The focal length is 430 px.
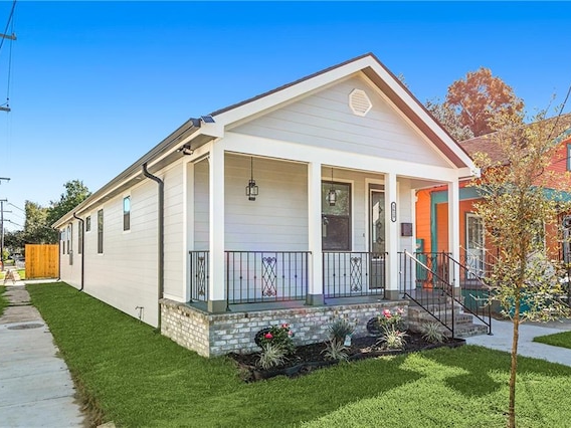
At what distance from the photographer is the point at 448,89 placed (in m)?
32.2

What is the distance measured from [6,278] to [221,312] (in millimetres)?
21927

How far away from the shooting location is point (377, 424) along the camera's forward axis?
3.79m

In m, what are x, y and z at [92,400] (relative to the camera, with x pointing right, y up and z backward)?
(-2.10, -2.03, -4.64)

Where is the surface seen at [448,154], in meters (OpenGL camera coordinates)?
(3.31, 1.22, -8.81)

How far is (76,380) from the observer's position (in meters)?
5.45

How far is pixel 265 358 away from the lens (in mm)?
5387

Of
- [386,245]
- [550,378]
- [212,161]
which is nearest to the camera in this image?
[550,378]

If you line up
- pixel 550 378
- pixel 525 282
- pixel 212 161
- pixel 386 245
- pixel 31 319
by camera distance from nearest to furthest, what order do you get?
pixel 525 282 → pixel 550 378 → pixel 212 161 → pixel 386 245 → pixel 31 319

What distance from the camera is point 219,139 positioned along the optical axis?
610 cm

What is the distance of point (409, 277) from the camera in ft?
32.0

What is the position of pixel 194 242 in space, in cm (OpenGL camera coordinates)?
(-150, -47, -704)

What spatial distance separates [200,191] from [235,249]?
1.19 meters

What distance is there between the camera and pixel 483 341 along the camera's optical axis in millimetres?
7122

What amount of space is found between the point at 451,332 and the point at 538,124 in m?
4.41

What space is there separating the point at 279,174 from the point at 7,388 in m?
5.22

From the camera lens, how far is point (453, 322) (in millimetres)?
7269

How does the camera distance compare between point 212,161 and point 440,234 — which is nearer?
point 212,161

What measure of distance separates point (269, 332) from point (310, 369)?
747 mm

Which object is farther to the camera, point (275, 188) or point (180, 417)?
point (275, 188)

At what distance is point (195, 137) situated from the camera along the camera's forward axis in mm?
6045

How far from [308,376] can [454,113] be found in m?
30.9

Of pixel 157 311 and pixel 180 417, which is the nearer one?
pixel 180 417
